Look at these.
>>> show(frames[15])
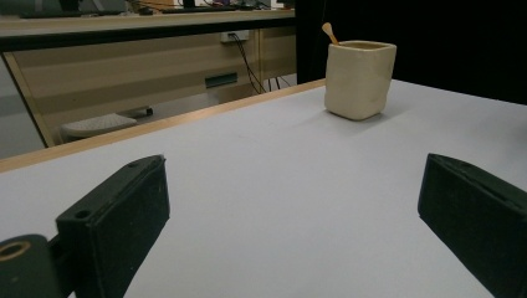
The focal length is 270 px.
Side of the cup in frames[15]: right.
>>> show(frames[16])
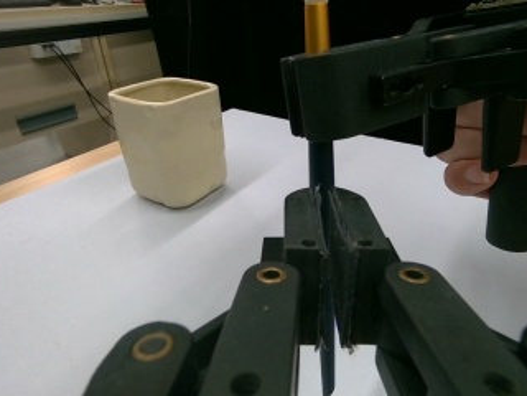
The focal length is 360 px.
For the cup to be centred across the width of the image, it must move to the right.
